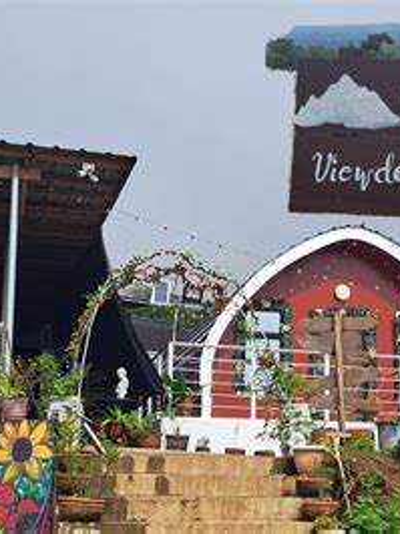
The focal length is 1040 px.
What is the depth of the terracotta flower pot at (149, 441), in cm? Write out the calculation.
Opposite edges: (134, 440), (161, 440)
Real span ~ 27.9 cm
Span in the image = 161 - 134 = 27 px
Distance from the camera = focal length * real span / span in the image = 1040 * 27.9 / 27 = 1074.7 cm
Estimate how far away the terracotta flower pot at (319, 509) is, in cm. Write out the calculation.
Opposite edges: (299, 509), (338, 509)
Real span ~ 35.2 cm
Span in the image = 338 - 299 = 39 px
Distance from the camera = focal length * real span / span in the image = 1040 * 35.2 / 39 = 938.7 cm
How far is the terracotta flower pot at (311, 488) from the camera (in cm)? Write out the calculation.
Opposite edges: (295, 487), (324, 487)
Real span ~ 26.7 cm
Span in the image = 324 - 295 = 29 px
Distance from the camera = focal length * real span / span in the image = 1040 * 26.7 / 29 = 957.5 cm
